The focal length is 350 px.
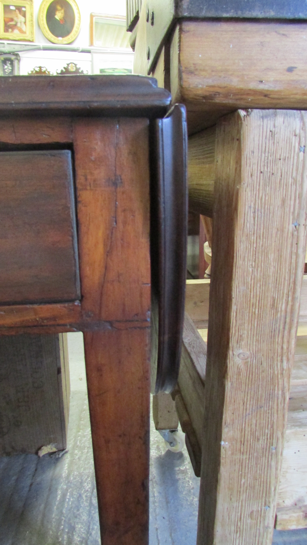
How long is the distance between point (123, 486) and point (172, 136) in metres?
0.37

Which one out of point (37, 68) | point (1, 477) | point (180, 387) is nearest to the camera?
point (180, 387)

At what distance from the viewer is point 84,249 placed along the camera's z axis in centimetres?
32

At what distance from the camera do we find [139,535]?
41 cm

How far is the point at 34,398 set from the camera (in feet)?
3.19

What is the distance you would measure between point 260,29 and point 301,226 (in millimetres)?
198

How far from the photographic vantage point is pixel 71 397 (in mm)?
1245

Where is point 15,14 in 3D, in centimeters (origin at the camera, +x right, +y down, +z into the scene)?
(-107, -200, 273)

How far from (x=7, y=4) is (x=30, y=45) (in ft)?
1.12

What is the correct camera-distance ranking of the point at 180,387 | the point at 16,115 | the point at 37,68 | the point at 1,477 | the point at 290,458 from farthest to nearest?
the point at 37,68 → the point at 1,477 → the point at 180,387 → the point at 290,458 → the point at 16,115

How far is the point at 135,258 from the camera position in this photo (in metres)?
0.33

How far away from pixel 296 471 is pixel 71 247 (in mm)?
430

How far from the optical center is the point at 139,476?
393 mm

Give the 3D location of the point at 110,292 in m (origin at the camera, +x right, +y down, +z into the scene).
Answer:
(-0.04, 0.02, 0.34)

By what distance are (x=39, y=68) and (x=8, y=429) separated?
76.4 inches

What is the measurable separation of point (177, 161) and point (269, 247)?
15 centimetres

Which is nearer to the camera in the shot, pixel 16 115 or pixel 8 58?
pixel 16 115

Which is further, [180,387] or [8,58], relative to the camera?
[8,58]

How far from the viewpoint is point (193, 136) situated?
61 cm

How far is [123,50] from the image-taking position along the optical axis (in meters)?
2.83

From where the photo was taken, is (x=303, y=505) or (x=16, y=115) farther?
(x=303, y=505)

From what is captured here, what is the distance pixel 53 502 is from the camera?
0.81m

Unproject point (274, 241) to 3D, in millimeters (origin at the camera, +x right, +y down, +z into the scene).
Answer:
(132, -34, 386)
